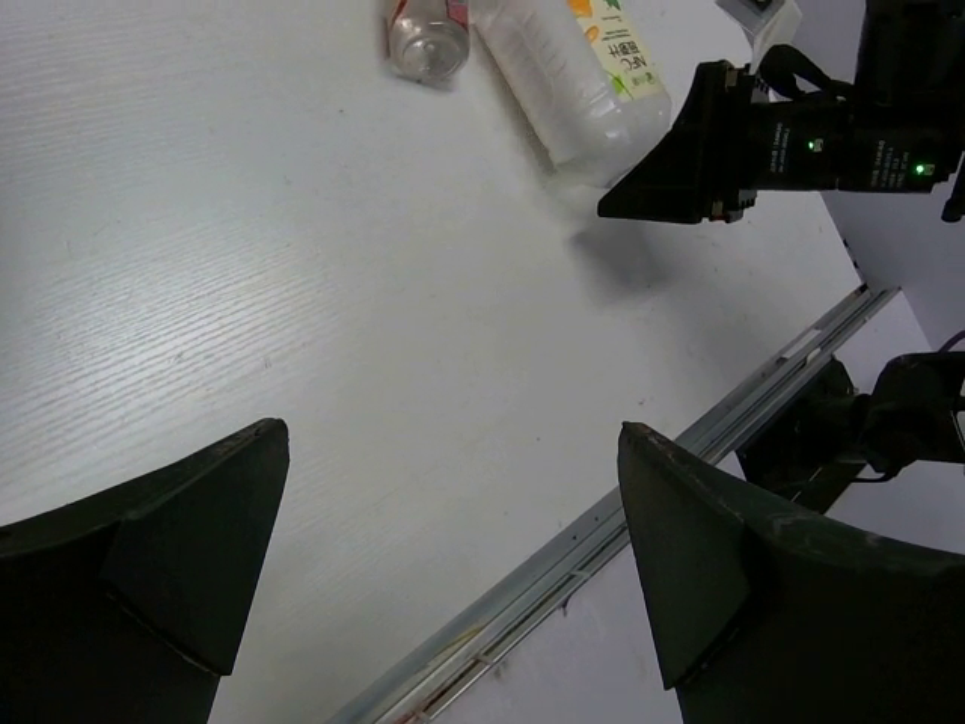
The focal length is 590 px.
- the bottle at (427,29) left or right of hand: left
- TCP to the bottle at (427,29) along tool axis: 35.9 cm
